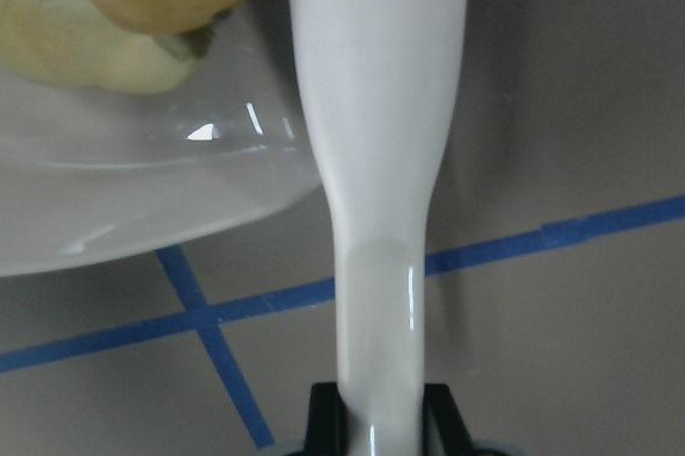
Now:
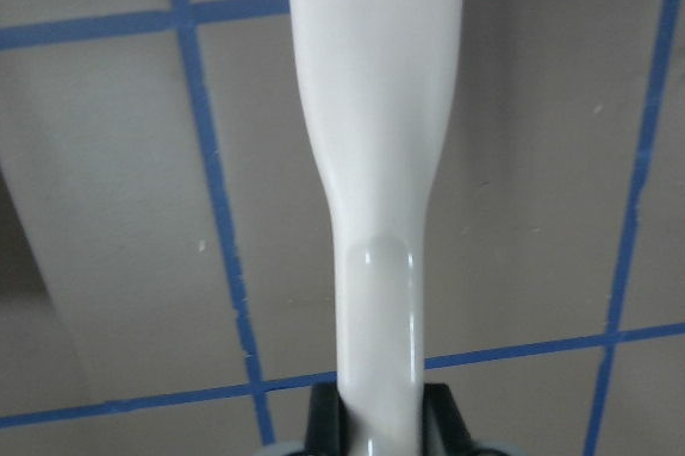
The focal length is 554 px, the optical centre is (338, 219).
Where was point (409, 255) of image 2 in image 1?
moved
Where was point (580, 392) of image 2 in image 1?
out of view
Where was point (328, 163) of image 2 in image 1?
moved
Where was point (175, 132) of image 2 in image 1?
out of view
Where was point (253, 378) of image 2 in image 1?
out of view
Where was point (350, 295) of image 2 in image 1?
moved
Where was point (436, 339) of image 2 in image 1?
out of view
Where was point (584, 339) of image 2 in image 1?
out of view
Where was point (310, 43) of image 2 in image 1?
moved
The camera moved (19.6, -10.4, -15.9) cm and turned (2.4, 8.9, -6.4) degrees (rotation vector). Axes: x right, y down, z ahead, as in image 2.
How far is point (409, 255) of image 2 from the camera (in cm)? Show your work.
In image 1: it moved, so can't triangulate
Depth by eye ≈ 13.8 cm
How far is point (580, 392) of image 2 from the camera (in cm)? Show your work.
In image 1: out of view, so can't triangulate
Depth by eye ≈ 40.3 cm
